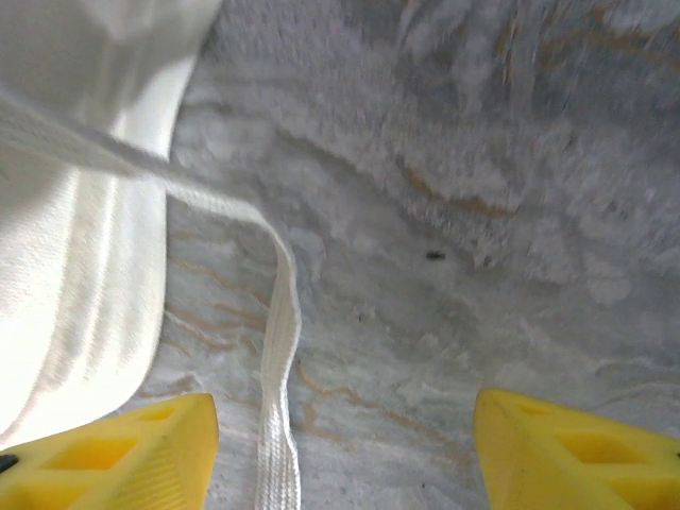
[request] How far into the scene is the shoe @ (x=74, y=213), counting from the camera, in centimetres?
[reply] about 11 cm
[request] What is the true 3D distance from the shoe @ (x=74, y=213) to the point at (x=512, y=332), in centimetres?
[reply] about 13 cm
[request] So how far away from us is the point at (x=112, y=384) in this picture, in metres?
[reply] about 0.13 m
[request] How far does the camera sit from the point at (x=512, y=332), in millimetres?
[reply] about 128 mm
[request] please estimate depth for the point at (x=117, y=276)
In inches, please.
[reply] about 5 in
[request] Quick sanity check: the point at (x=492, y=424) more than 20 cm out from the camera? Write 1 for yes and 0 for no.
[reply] 0
